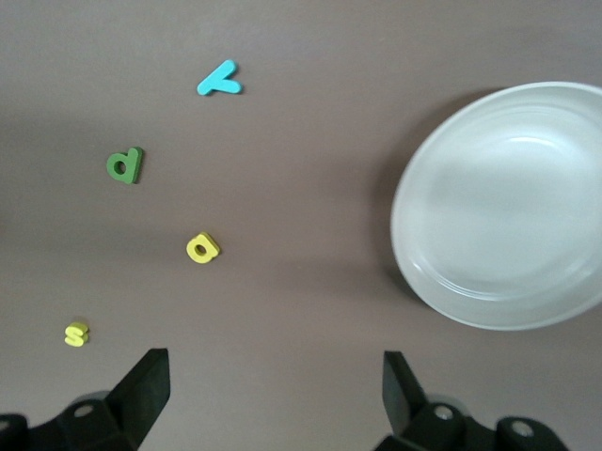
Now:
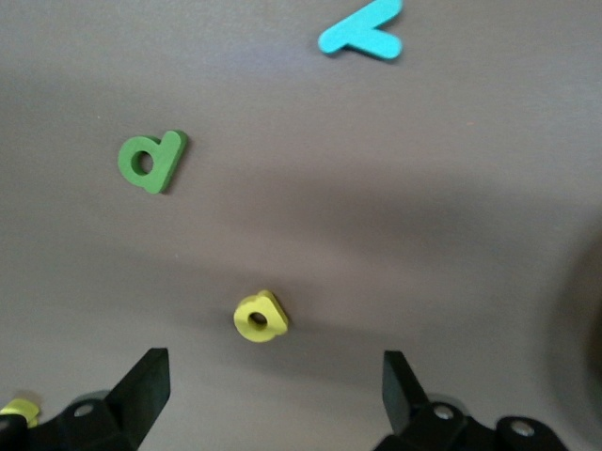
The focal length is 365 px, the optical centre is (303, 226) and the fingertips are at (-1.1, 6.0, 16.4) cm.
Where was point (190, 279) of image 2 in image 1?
[158, 231]
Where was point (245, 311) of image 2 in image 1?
[192, 244]
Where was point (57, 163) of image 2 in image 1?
[73, 173]
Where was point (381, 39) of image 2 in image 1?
[229, 84]
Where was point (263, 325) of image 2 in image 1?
[204, 252]
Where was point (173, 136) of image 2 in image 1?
[133, 150]
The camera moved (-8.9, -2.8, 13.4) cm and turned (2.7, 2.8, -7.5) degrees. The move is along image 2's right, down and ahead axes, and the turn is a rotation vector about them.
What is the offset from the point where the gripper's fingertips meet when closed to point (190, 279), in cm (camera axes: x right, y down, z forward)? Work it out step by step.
Same point in image 1: (158, 231)
Lens distortion: small
With the camera's turn undone = (158, 231) rotated by (-2.7, -2.8, 7.5) degrees = (136, 228)
Parallax in x = 136 − 190 = -54 px
Pixels from centre = 136 − 303 = -167 px
Depth = (focal length × move right − pixels from centre × move ahead) / parallax = (365 × (-8.9) − (-167) × 13.4) / (-54) = (-3248.5 − (-2237.8)) / (-54) = -1010.7 / (-54) = 18.7 cm
Right of the camera = (x − centre x) × depth / focal length = (190 − 303) × 18.7 / 365 = -5.8 cm
Down from the camera = (y − centre y) × depth / focal length = (279 − 226) × 18.7 / 365 = 2.7 cm
From the fingertips = (right, down, depth) − fingertips = (-5.8, 2.7, 18.7) − (-1.1, 6.0, 16.4) = (-4.7, -3.3, 2.3) cm
Would closing now pinch that exact spot? no
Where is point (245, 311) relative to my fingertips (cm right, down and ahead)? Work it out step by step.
Same point in image 1: (192, 244)
Lens distortion: small
With the camera's turn undone = (192, 244) rotated by (-2.7, -2.8, 7.5) degrees = (169, 246)
Parallax in x = 169 − 245 = -76 px
Pixels from centre = 169 − 303 = -134 px
Depth = (focal length × move right − pixels from centre × move ahead) / parallax = (365 × (-8.9) − (-134) × 13.4) / (-76) = (-3248.5 − (-1795.6)) / (-76) = -1452.9 / (-76) = 19.1 cm
Right of the camera = (x − centre x) × depth / focal length = (245 − 303) × 19.1 / 365 = -3.0 cm
Down from the camera = (y − centre y) × depth / focal length = (311 − 226) × 19.1 / 365 = 4.4 cm
From the fingertips = (right, down, depth) − fingertips = (-3.0, 4.4, 19.1) − (-1.1, 6.0, 16.4) = (-1.9, -1.6, 2.7) cm
Would closing now pinch that exact spot? no
